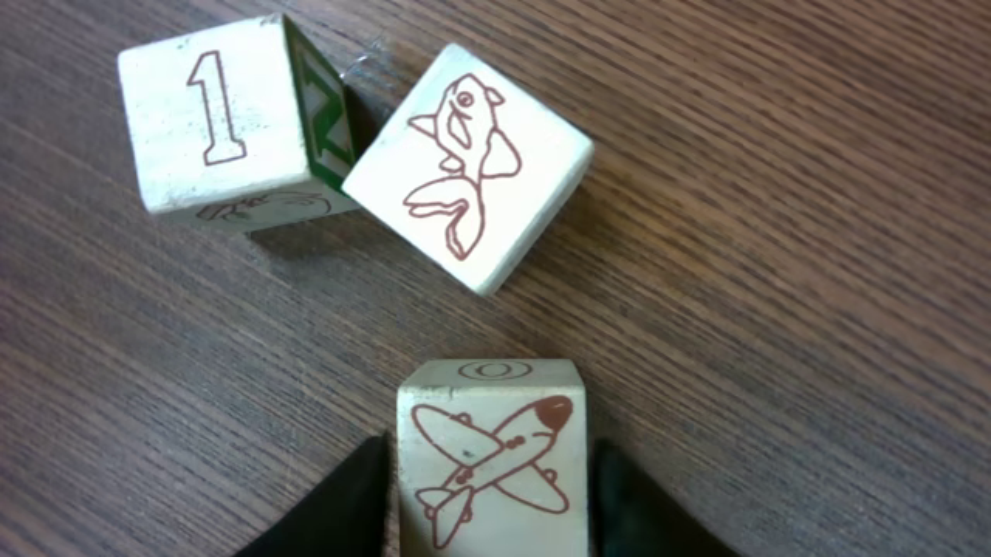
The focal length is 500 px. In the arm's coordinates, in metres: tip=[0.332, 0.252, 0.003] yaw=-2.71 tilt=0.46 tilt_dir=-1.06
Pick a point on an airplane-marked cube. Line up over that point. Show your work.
Airplane-marked cube: at (490, 418)
Spot straight below the gripper: (489, 461)
Offset right in the picture ≈ 0.001 m
Offset up in the picture ≈ 0.013 m
Picture right, in the arm's axes = (cos(yaw), sin(yaw)) = (cos(-2.71), sin(-2.71)) = (-0.908, -0.418)
Picture up, in the arm's axes = (-sin(yaw), cos(yaw)) = (0.418, -0.908)
Move = offset right * picture right + offset up * picture up = 0.001 * (-0.908, -0.418) + 0.013 * (0.418, -0.908) = (0.005, -0.012) m
Target = tip + move = (0.332, 0.252) + (0.005, -0.012) = (0.337, 0.240) m
Distance to move = sqrt(0.005^2 + (-0.012)^2) = 0.013 m
Lined up before moving (within 0.02 m)? 0.013 < 0.02, so yes
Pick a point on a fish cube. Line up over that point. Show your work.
Fish cube: at (469, 170)
Spot straight below the gripper: (489, 461)
Offset right in the picture ≈ -0.003 m
Offset up in the picture ≈ 0.052 m
Picture right, in the arm's axes = (cos(yaw), sin(yaw)) = (cos(-2.71), sin(-2.71)) = (-0.908, -0.418)
Picture up, in the arm's axes = (-sin(yaw), cos(yaw)) = (0.418, -0.908)
Move = offset right * picture right + offset up * picture up = -0.003 * (-0.908, -0.418) + 0.052 * (0.418, -0.908) = (0.024, -0.046) m
Target = tip + move = (0.332, 0.252) + (0.024, -0.046) = (0.356, 0.206) m
Distance to move = sqrt(0.024^2 + (-0.046)^2) = 0.052 m
Lined up before moving (within 0.02 m)? 0.052 >= 0.02, so no
